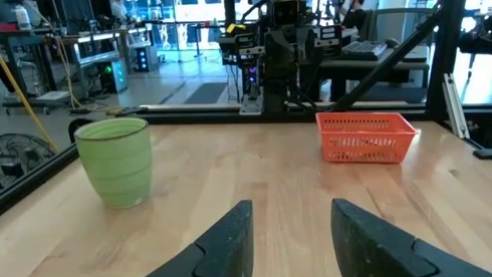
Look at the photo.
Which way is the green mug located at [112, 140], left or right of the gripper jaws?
For the green mug located at [112, 140], it's left.
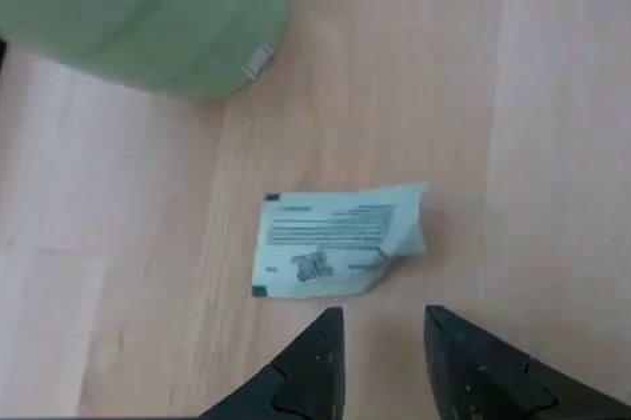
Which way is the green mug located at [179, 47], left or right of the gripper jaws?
For the green mug located at [179, 47], it's left.
